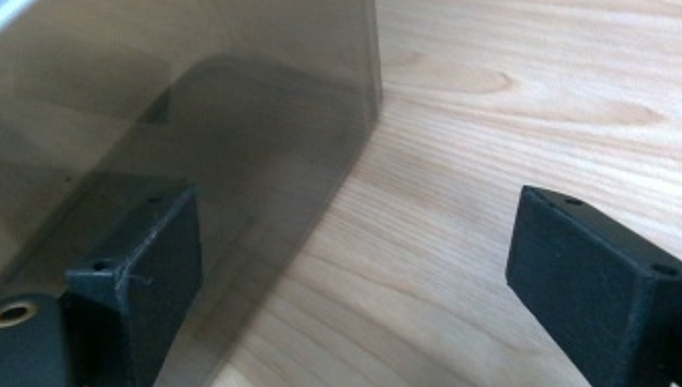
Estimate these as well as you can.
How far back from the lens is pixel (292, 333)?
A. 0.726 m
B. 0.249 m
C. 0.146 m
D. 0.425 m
C.
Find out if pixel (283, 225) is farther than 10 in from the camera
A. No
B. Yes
A.
